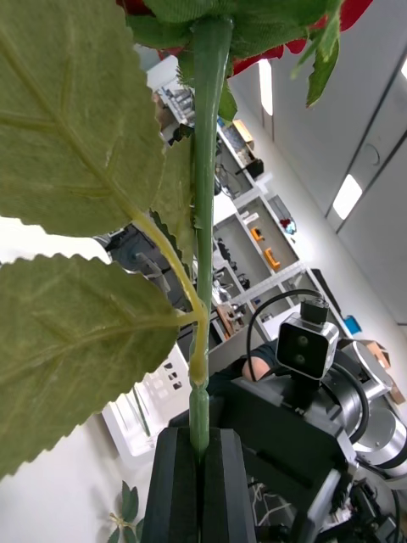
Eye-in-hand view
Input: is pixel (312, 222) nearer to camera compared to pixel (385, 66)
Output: No.
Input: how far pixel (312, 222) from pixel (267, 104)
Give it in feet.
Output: Approx. 7 ft.
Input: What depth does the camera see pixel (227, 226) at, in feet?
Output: Approx. 19 ft.
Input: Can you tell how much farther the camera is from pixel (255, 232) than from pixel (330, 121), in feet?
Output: Approx. 6 ft.
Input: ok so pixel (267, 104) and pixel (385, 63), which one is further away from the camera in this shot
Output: Pixel (267, 104).
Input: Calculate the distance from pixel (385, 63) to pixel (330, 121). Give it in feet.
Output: Approx. 4 ft.
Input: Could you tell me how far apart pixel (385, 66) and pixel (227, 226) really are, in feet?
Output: Approx. 11 ft.
